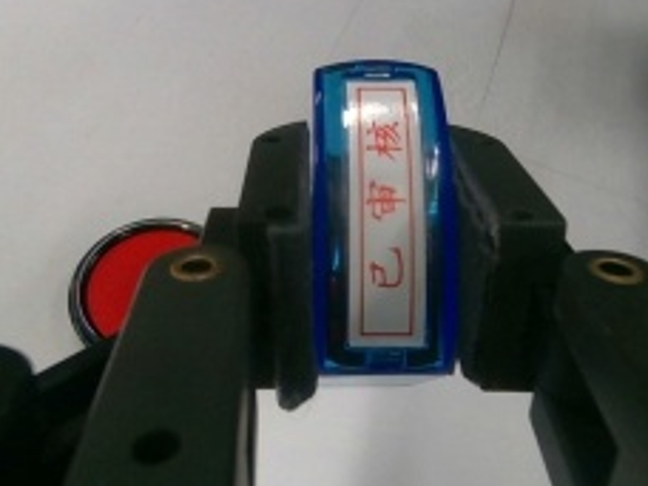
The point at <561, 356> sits 81 mm from the camera.
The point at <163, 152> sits 300 mm from the camera.
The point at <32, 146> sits 292 mm from the camera.
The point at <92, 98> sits 313 mm from the camera.
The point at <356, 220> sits 102 mm from the camera.
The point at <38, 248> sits 263 mm from the camera.
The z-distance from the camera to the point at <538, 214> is 87 mm.
